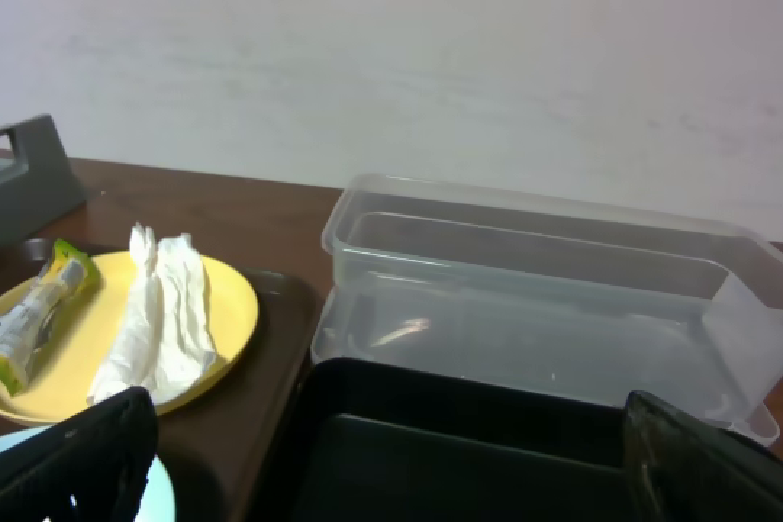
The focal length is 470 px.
How much up-down offset separates the black tray near column 502, row 437 from the TCP's approach line in the tool frame? In cm, please. -> 15.2 cm down.
the depth at the black tray near column 502, row 437? In cm, please. -> Approx. 29.3 cm.
The gripper tips — how far from the plate near column 234, row 312? In cm, please. -> Approx. 29.1 cm.
Lateral offset, tool tip to the black tray near column 502, row 437? In cm, please. -> 7.5 cm to the right.
